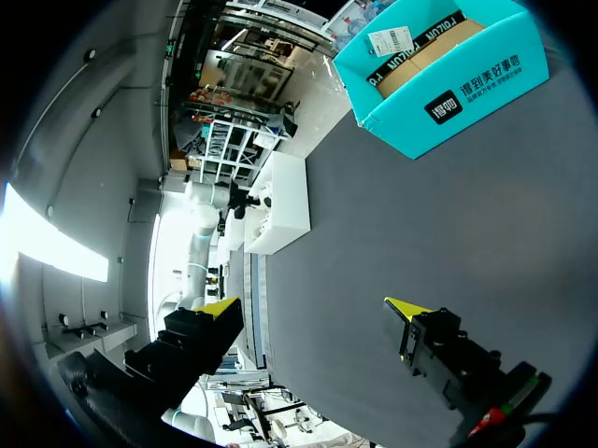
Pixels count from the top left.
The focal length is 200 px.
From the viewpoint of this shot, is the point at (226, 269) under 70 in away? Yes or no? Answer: no
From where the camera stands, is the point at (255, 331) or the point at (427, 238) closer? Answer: point at (427, 238)
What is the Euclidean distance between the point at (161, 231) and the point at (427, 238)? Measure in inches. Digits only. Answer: 203.8
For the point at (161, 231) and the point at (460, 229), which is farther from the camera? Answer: point at (161, 231)
